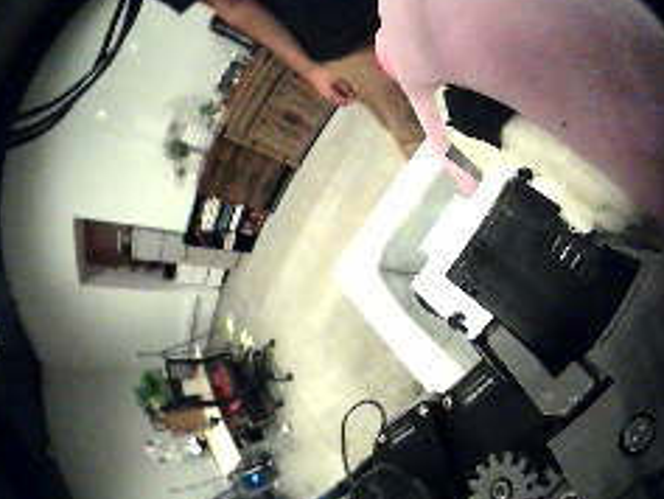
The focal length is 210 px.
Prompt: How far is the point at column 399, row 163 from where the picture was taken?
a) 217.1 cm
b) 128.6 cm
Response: b

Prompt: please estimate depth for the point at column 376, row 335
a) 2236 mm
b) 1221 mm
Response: b

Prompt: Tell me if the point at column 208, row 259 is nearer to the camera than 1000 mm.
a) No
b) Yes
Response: a

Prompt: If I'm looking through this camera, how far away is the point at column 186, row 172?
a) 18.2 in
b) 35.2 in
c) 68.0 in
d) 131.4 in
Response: c

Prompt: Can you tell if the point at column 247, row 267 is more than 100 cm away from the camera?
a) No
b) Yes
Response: b

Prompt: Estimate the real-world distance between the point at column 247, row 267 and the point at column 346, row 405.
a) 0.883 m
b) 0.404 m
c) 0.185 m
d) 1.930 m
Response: d

